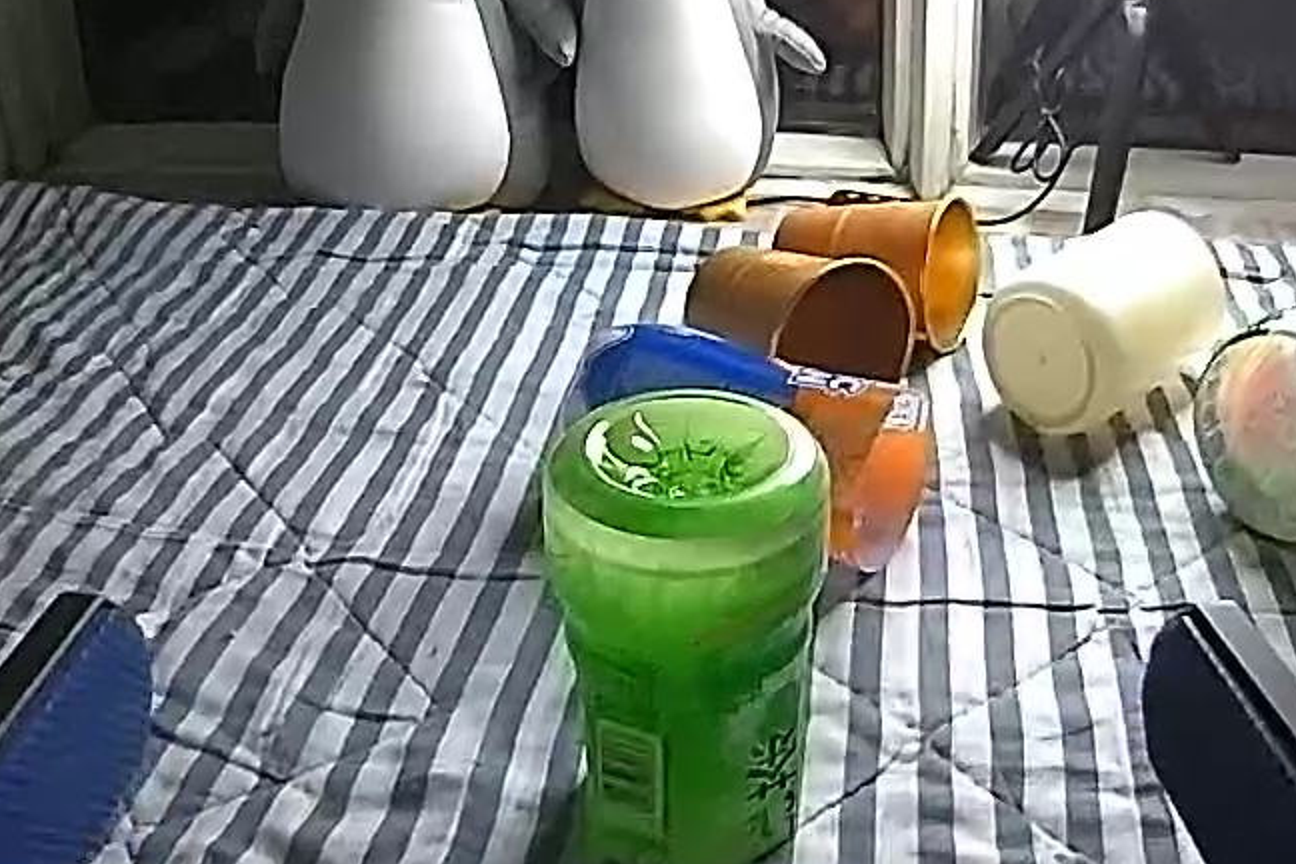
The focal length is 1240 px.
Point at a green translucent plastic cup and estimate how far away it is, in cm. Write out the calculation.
Location: (687, 507)
Edges: (567, 639), (811, 639)
Apparent size = 811 - 567 = 244 px
Physical size ≈ 5.8 cm
Depth = focal length * physical size / apparent size = 1240 * 5.8 / 244 = 29.5 cm
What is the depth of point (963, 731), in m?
0.353
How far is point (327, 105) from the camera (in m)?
0.771
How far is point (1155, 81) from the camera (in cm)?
80.7
